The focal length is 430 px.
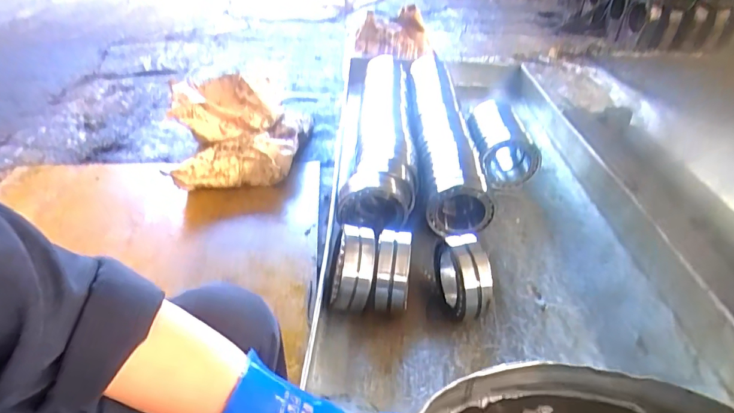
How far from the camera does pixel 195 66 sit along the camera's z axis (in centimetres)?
234.5

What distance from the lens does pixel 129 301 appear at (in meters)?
0.322

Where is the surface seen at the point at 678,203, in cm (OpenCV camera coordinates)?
(86.3, -0.9, 120.3)

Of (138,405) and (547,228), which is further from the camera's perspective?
(547,228)

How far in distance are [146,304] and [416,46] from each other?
196.1 cm

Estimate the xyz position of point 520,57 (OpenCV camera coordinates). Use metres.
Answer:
(0.796, -0.774, 2.249)

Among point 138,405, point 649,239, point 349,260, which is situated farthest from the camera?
point 649,239

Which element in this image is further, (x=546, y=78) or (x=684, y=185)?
(x=546, y=78)

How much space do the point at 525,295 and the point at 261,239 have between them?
0.703 metres

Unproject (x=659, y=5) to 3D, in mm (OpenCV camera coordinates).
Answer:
(1547, -1062, 2295)

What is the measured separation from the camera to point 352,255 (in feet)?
2.650

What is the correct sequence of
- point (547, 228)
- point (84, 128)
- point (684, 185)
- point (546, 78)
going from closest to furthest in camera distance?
point (547, 228) → point (684, 185) → point (84, 128) → point (546, 78)

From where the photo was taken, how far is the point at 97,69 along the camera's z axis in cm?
236.1

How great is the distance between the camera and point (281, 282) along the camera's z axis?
1.079 meters

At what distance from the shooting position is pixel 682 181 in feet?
3.950

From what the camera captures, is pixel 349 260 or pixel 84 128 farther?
pixel 84 128

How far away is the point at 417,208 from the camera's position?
1.052m

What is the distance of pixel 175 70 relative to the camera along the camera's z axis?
7.263 ft

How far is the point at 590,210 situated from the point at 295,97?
1268mm

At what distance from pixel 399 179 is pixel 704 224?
0.841 m

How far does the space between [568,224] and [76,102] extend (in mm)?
2021

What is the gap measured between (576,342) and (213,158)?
3.533 feet

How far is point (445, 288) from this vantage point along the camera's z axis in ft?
2.831
